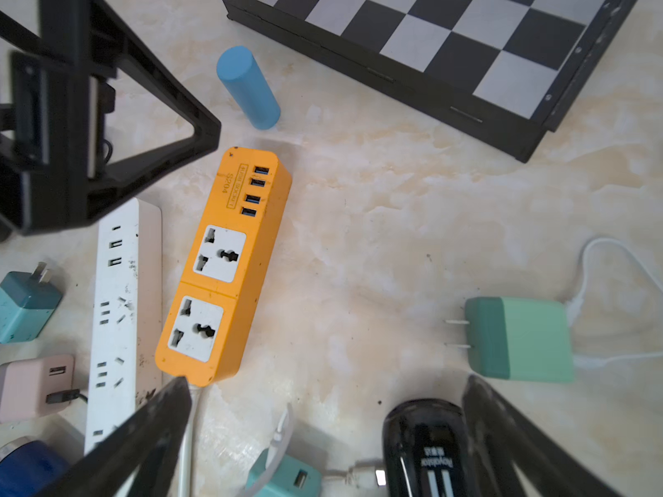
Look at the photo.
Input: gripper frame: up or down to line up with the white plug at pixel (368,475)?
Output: down
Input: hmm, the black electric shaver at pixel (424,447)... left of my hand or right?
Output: right
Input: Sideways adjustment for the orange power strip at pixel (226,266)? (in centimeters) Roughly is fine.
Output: 7 centimeters left
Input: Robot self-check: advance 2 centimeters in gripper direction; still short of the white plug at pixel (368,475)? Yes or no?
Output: yes
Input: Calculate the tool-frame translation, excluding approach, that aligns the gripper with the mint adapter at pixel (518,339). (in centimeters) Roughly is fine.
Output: 11 centimeters right / 3 centimeters down
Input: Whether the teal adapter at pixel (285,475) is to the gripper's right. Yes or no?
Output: no
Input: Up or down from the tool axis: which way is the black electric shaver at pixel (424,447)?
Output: down
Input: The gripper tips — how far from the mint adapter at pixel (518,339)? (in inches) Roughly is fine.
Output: about 5 inches
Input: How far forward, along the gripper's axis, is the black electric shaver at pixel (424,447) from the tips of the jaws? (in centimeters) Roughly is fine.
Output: about 2 centimeters
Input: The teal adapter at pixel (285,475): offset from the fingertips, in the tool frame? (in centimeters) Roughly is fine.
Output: 2 centimeters left / 10 centimeters down / 2 centimeters forward
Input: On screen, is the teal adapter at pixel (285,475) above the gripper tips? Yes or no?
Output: no
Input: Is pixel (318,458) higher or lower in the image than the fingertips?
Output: lower
